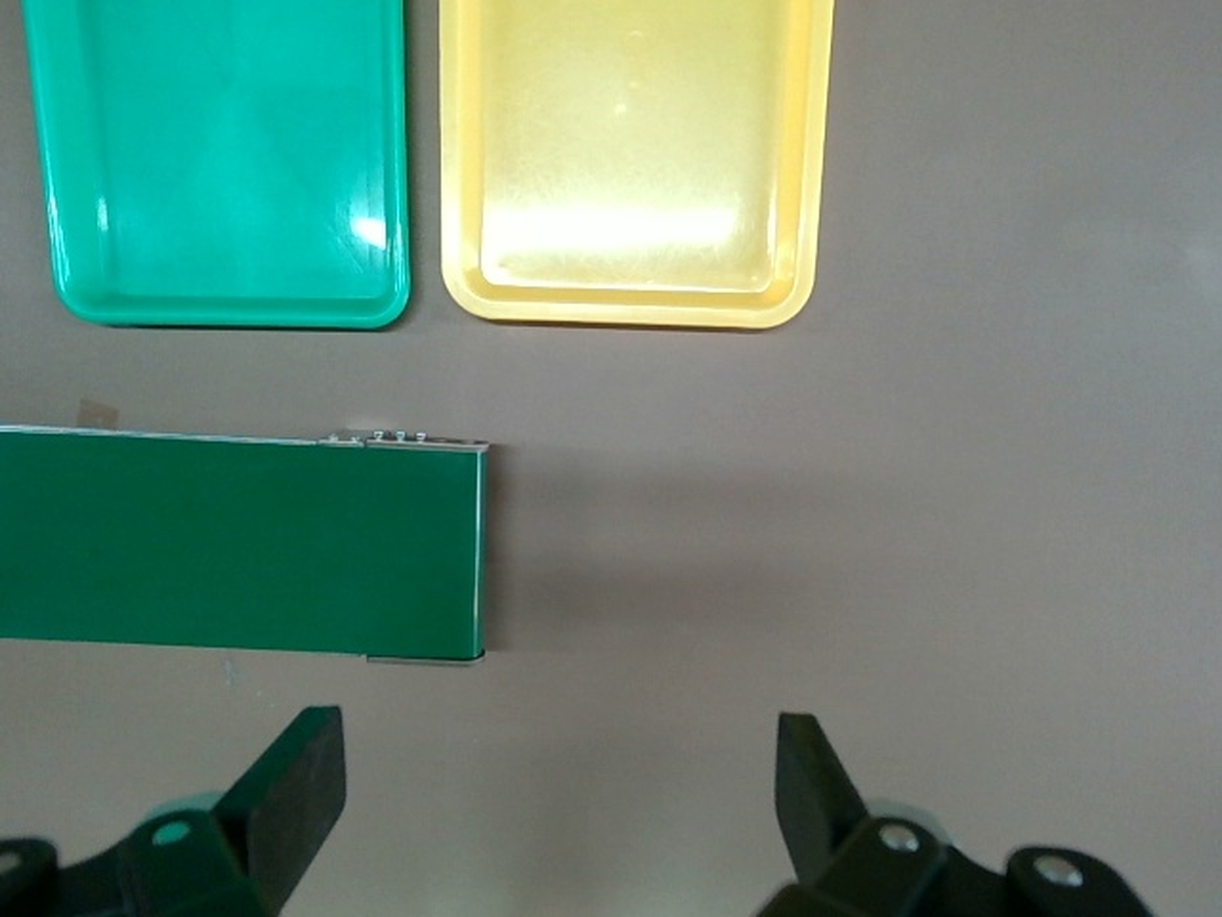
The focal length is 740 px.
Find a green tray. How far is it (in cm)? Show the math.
Pixel: (222, 138)
Opposite edges: (42, 164), (403, 164)
Size in pixels = 403 - 42 = 361 px
Physical size ~ 24.9 cm
Distance from the camera = focal length * physical size / size in pixels = 740 * 24.9 / 361 = 51.0 cm
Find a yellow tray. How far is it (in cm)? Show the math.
Pixel: (634, 142)
Opposite edges: (443, 164), (821, 164)
Size in pixels = 821 - 443 = 378 px
Physical size ~ 26.7 cm
Distance from the camera = focal length * physical size / size in pixels = 740 * 26.7 / 378 = 52.3 cm
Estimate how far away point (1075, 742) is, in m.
0.61
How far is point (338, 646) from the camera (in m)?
0.52
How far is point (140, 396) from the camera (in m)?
0.56
